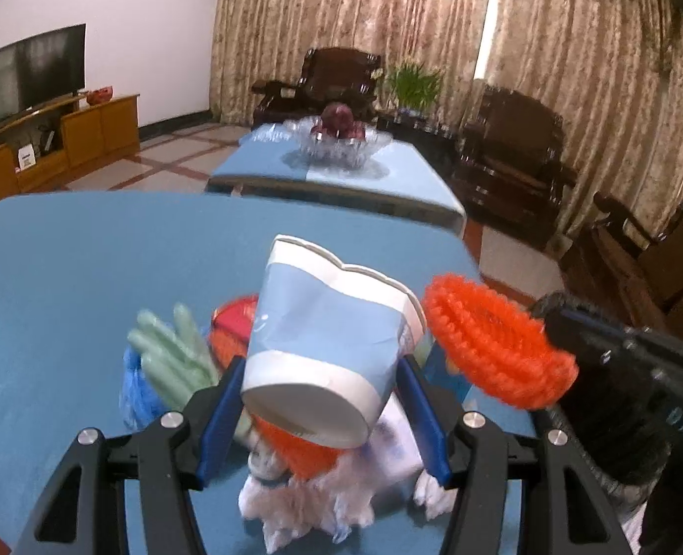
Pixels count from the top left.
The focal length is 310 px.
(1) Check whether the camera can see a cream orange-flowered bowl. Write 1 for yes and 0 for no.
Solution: 0
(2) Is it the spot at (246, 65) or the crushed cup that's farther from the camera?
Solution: The spot at (246, 65)
